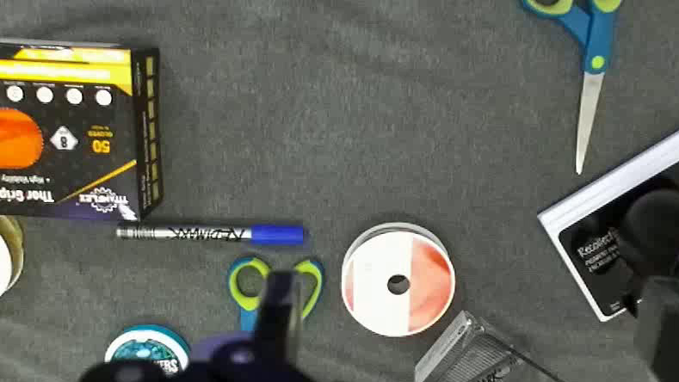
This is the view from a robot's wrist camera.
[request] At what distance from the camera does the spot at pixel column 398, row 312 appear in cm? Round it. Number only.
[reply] 56
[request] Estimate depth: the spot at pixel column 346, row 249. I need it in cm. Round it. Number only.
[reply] 57
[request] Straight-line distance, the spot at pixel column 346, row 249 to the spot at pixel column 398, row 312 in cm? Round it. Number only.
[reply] 7
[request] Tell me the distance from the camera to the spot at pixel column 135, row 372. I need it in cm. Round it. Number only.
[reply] 11
